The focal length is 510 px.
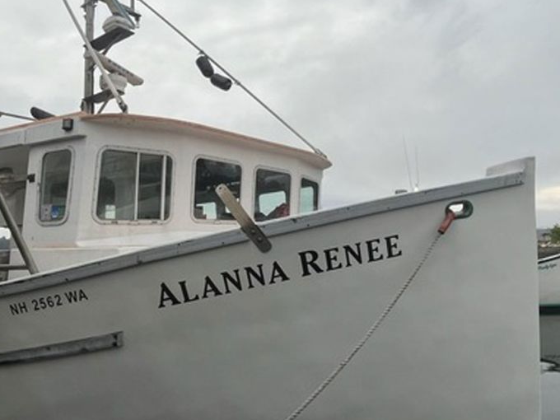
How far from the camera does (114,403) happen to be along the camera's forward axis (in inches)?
147

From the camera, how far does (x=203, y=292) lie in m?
3.51

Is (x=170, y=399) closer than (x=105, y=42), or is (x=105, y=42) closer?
(x=170, y=399)

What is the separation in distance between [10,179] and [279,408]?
13.3 feet

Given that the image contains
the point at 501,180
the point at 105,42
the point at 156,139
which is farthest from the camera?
the point at 105,42

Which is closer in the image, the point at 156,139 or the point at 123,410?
the point at 123,410

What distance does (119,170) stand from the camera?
4.80m

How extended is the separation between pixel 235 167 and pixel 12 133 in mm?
2132

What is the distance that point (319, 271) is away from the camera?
343 centimetres

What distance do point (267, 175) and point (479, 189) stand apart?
263 cm

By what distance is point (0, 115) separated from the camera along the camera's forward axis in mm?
6650

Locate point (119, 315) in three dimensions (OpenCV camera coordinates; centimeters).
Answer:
(-117, 76, 366)

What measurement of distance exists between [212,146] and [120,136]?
2.88 ft

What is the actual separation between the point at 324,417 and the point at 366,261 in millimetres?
1168

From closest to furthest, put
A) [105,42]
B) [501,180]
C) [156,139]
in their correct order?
1. [501,180]
2. [156,139]
3. [105,42]

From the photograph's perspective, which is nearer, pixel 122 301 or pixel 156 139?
pixel 122 301

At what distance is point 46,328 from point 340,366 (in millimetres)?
2242

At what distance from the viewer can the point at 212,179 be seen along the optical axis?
5148 mm

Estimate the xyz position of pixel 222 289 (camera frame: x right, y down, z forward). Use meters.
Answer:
(-0.40, 0.55, 3.49)

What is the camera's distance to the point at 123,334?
144 inches

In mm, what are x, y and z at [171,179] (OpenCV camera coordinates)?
(-1043, -282, 4930)

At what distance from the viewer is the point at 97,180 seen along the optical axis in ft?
15.4

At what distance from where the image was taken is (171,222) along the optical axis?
16.0 ft
